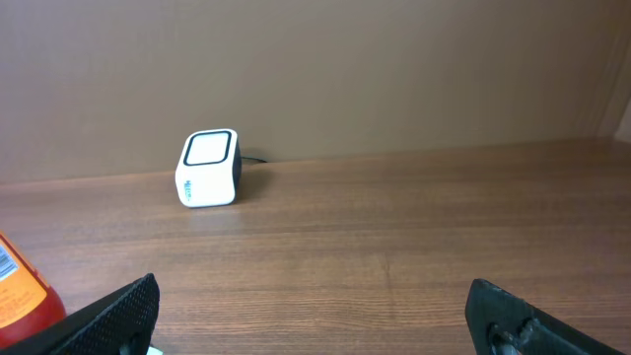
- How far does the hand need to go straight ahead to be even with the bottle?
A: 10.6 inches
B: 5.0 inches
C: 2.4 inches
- B
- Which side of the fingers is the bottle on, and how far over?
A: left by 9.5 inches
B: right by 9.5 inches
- A
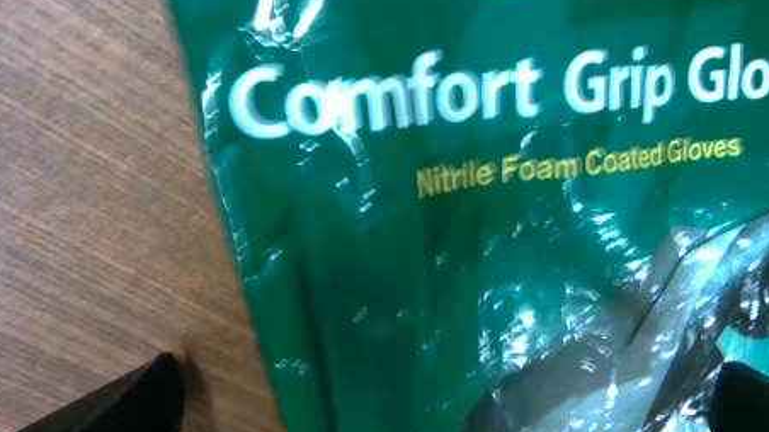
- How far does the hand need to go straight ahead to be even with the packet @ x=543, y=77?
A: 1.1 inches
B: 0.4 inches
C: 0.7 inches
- A
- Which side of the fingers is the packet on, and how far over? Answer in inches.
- right by 0.7 inches
